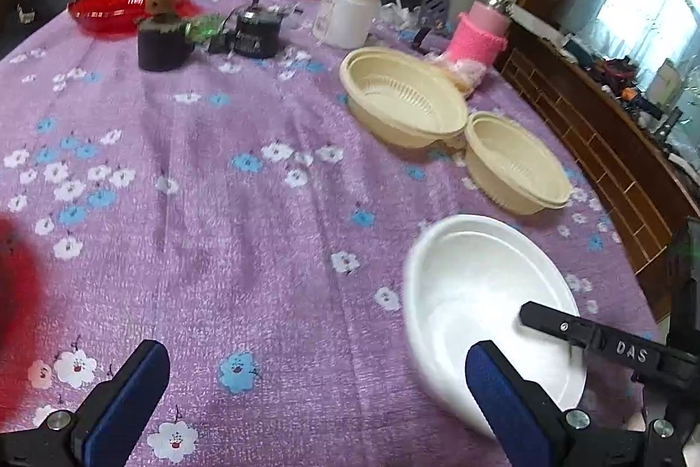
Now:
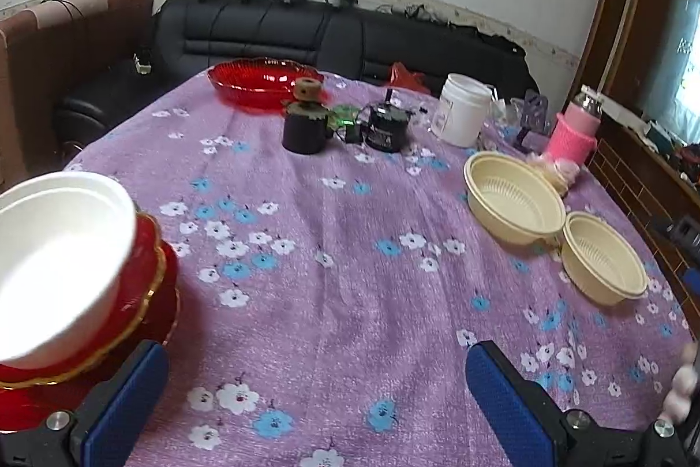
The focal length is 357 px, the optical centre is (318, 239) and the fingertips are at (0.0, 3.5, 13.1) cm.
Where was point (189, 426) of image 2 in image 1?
[33, 408]
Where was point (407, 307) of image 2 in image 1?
[267, 231]
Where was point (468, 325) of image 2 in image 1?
[348, 245]
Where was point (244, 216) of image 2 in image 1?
[85, 151]
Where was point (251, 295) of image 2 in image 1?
[85, 241]
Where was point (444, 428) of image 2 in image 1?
[320, 382]
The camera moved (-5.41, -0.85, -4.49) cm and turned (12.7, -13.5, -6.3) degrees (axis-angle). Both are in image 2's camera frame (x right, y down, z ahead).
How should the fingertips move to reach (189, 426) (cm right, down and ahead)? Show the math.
Same point in image 1: (33, 408)
Lens distortion: too large to triangulate
Estimated depth ≈ 18.7 cm
Right of the camera ≈ -7.9 cm
Down from the camera ≈ 11.5 cm
From the fingertips = (right, down, depth) − fingertips = (-7.9, 11.5, 18.7) − (0.0, 3.5, 13.1) = (-7.9, 8.0, 5.6) cm
If I closed now, would that point be between the fingertips? no
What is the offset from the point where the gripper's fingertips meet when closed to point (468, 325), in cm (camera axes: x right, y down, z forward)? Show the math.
Same point in image 1: (348, 245)
Lens distortion: too large to triangulate
Estimated depth ≈ 28.2 cm
Right of the camera ≈ 13.0 cm
Down from the camera ≈ 7.4 cm
From the fingertips = (right, down, depth) − fingertips = (13.0, 7.4, 28.2) − (0.0, 3.5, 13.1) = (13.0, 3.9, 15.1) cm
If I closed now, would that point be between the fingertips? no
